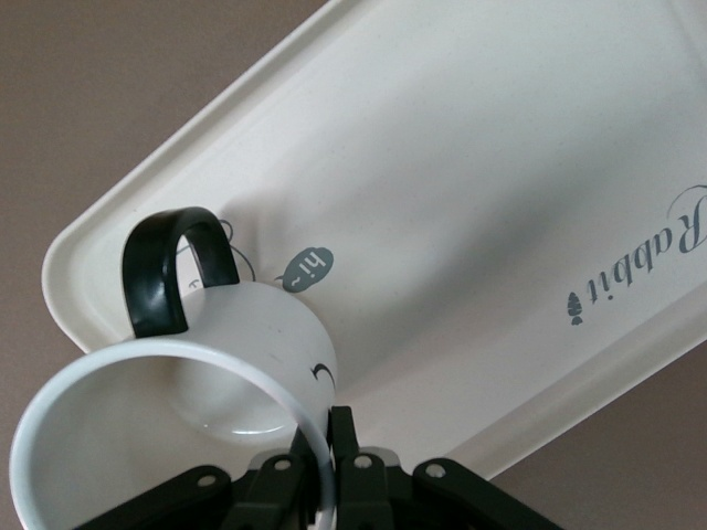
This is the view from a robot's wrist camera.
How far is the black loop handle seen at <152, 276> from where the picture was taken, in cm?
Approx. 11.4 cm
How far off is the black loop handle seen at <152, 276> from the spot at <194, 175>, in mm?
Approx. 89 mm
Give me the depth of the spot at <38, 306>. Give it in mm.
Approx. 204 mm
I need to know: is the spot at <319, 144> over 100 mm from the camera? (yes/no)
Yes
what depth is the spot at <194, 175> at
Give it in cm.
Approx. 18.9 cm
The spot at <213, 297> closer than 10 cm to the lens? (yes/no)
No
